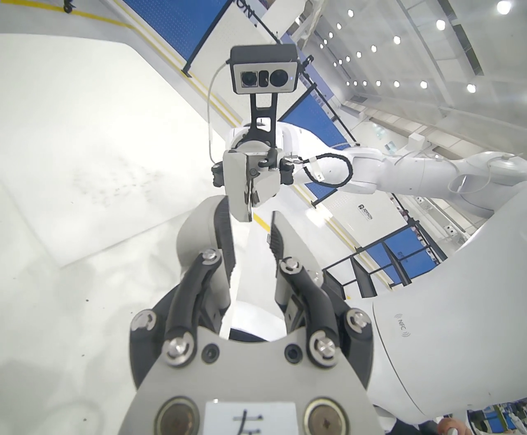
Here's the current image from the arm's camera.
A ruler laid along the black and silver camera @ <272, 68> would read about 7 centimetres.
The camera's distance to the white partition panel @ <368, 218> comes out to 391 centimetres.
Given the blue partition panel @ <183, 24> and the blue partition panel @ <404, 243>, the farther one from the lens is the blue partition panel @ <404, 243>.
